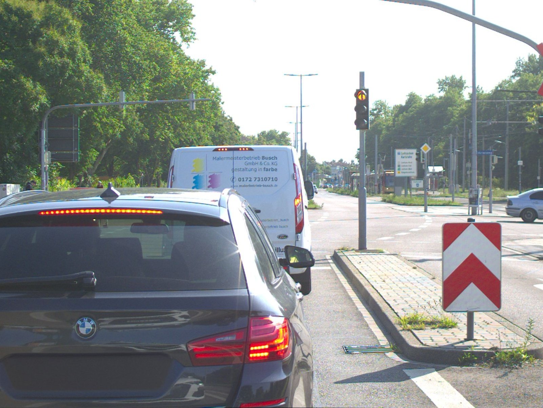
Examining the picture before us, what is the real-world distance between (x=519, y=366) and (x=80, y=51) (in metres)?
52.1

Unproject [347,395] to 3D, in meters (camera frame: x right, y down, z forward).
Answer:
(0.55, 1.36, 8.33)

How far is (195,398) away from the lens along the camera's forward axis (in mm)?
4544

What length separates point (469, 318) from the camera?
11771 millimetres

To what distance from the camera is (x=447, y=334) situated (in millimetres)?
10060

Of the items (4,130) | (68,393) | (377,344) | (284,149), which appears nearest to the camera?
(68,393)

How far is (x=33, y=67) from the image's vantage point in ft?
188

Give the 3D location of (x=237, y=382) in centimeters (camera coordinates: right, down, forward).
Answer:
(-13, 69, 456)

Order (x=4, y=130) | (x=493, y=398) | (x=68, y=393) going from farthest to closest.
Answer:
(x=4, y=130) → (x=493, y=398) → (x=68, y=393)

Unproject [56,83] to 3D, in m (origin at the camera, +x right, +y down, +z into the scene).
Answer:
(-11.17, -6.21, 60.48)

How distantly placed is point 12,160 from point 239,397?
57.9m

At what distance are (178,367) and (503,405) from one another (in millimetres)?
4076

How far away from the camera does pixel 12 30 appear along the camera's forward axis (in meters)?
57.4

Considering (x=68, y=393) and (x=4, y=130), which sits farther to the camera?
(x=4, y=130)

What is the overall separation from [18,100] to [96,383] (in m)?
51.9

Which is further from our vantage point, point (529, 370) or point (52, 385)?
point (529, 370)

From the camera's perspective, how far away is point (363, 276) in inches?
672

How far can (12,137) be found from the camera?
193ft

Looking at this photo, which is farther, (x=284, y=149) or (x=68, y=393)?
(x=284, y=149)

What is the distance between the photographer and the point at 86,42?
195 ft

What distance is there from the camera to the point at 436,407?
7812 millimetres

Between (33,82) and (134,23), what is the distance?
41.3 ft

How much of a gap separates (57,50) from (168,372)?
54.6 meters
